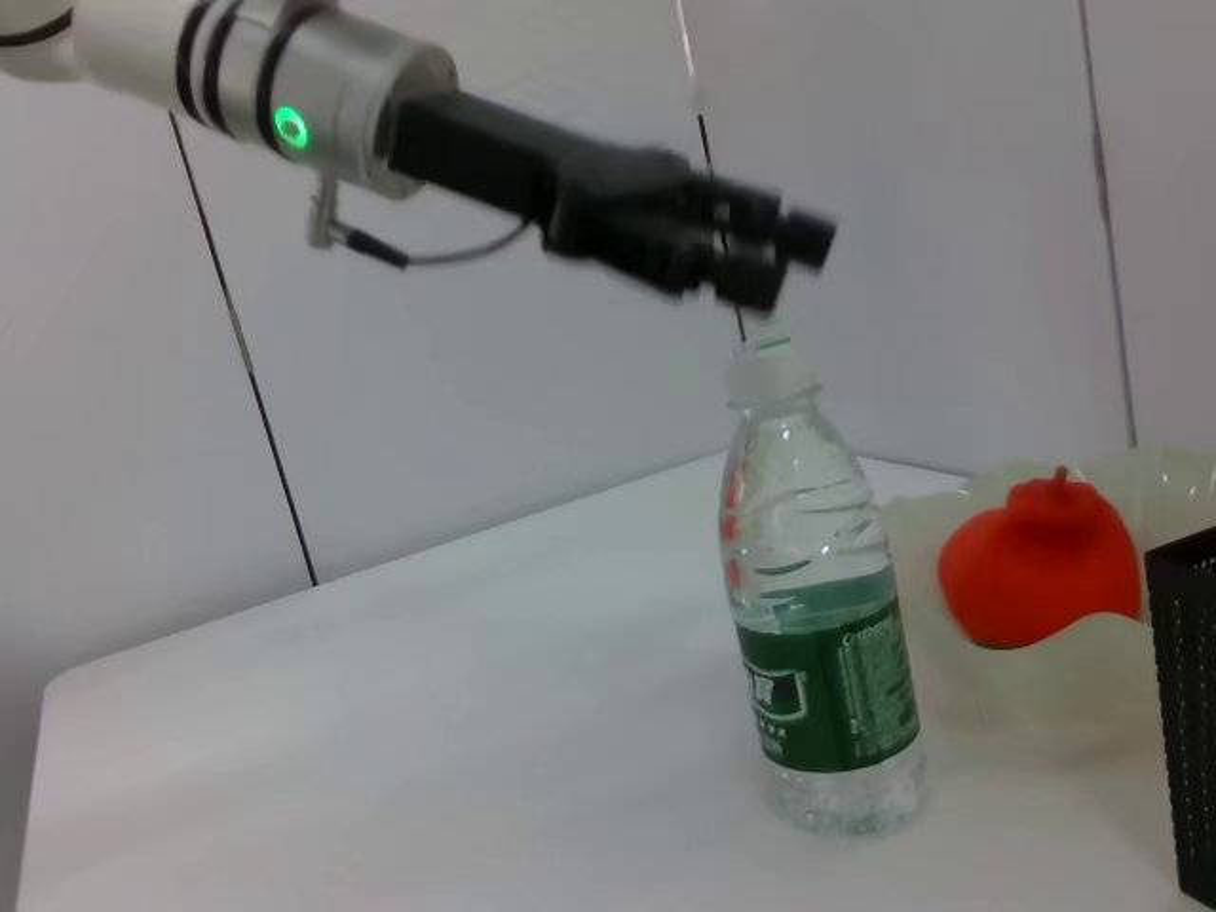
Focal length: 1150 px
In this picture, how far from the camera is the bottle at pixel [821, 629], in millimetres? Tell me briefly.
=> From where the picture was taken, the bottle at pixel [821, 629] is about 396 mm away.
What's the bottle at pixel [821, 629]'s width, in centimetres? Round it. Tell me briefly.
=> Side to side, the width of the bottle at pixel [821, 629] is about 6 cm.
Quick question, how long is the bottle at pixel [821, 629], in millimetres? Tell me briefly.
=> The actual length of the bottle at pixel [821, 629] is close to 178 mm.
